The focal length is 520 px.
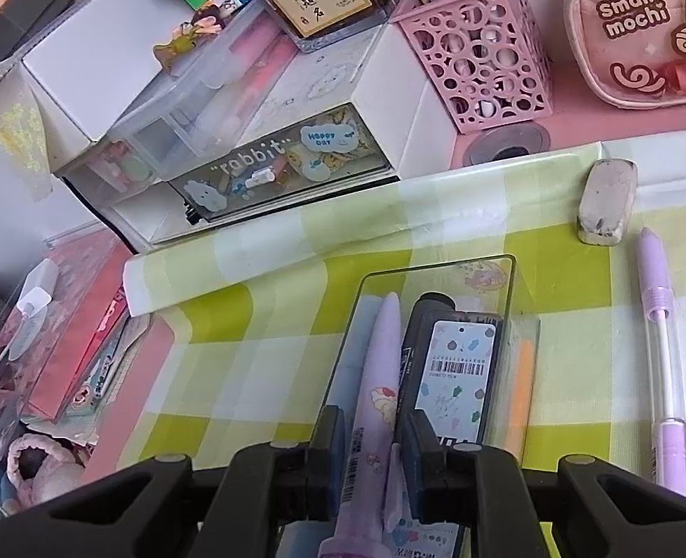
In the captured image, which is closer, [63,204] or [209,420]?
[209,420]

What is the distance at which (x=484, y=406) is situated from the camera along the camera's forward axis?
16.6 centimetres

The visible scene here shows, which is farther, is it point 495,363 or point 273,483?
point 495,363

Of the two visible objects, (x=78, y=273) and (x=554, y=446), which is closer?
(x=554, y=446)

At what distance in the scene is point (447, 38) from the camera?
11.59 inches

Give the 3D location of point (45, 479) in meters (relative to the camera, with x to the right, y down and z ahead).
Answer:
(-0.414, 0.270, 0.600)

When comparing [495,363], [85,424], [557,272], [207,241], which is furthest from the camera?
[85,424]

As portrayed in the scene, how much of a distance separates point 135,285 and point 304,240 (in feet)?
0.39

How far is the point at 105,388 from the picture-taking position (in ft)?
1.73

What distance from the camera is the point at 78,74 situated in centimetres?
25.3

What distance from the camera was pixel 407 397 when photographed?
0.581 feet

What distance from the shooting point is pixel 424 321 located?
0.652 ft

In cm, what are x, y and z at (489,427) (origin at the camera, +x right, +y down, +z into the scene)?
(4.8, 4.9, 16.3)

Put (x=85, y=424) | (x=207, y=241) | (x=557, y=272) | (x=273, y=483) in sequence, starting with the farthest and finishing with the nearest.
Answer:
(x=85, y=424) → (x=207, y=241) → (x=557, y=272) → (x=273, y=483)

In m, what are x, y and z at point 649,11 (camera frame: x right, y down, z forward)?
(0.156, -0.140, 0.209)

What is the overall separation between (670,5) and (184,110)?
0.869 feet

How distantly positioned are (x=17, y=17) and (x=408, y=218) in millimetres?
266

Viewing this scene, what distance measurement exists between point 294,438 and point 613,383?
157 millimetres

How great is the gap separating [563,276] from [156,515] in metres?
0.21

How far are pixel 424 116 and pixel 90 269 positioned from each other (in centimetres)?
44.6

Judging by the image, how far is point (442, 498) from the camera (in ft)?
0.30

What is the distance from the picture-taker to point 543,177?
26.0 centimetres

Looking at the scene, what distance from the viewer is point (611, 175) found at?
0.778ft
